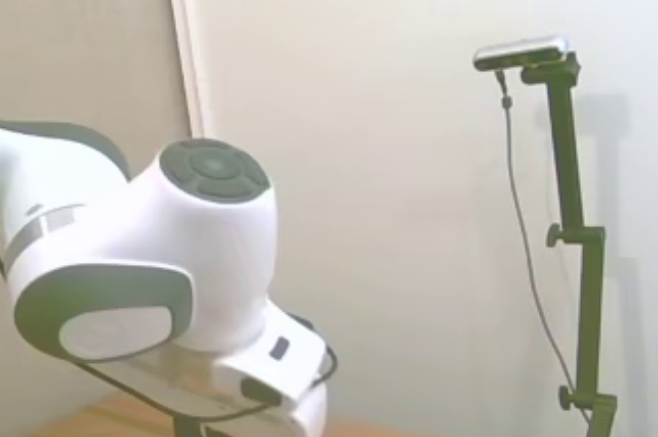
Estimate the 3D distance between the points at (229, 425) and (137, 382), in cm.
8.4
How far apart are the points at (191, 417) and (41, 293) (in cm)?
23.8
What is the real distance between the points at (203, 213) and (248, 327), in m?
0.113
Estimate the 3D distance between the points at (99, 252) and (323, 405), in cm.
23.6
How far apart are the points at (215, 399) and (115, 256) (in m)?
0.193
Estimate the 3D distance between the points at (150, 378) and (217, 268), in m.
0.180
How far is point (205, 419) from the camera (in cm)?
66.1
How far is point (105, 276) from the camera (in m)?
0.479
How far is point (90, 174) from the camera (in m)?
0.537
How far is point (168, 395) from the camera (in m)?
0.658
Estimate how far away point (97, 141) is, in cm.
57.3
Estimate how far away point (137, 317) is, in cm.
49.5
